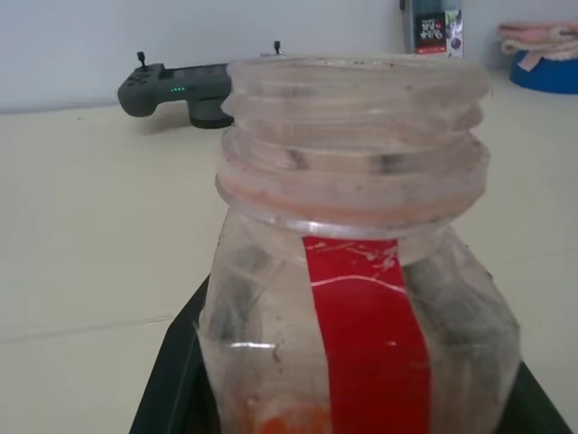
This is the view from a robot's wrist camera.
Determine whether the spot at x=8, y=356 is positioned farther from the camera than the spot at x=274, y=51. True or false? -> False.
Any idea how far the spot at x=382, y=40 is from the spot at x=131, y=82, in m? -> 0.353 m.
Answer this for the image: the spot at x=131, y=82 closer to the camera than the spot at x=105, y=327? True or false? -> False.
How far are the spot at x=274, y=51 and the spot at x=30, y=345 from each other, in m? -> 0.443 m.
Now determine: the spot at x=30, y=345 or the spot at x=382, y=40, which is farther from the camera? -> The spot at x=382, y=40.
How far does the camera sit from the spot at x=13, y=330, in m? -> 0.201 m.
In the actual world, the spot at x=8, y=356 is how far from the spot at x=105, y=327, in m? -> 0.048 m.
